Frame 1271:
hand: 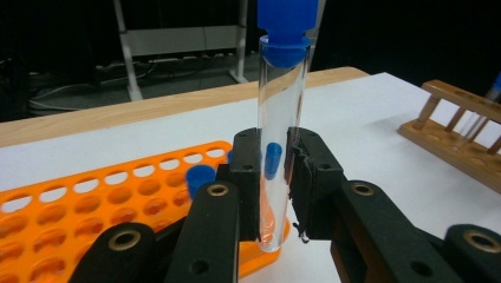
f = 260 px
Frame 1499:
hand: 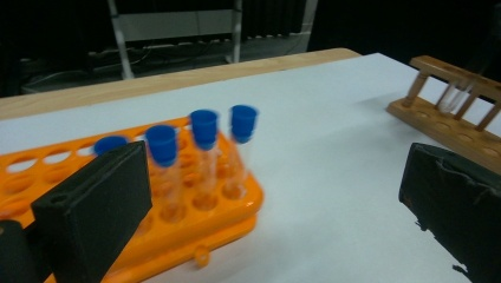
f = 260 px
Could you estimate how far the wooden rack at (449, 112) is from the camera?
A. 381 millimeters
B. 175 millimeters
A
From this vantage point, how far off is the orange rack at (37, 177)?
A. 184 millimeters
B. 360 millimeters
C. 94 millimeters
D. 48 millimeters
A
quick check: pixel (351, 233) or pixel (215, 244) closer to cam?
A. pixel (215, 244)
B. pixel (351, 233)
A
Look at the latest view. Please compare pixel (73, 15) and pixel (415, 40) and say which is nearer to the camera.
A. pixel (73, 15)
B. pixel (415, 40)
B
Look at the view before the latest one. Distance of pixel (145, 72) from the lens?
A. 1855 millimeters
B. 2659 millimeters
A
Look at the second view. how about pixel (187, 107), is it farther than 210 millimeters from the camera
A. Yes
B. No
A
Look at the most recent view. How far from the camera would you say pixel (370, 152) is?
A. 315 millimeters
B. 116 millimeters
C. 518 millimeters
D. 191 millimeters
A
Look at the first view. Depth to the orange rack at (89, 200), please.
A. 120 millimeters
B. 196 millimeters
B
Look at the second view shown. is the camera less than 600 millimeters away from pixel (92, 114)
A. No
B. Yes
B
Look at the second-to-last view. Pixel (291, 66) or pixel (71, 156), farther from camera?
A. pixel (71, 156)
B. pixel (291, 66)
A
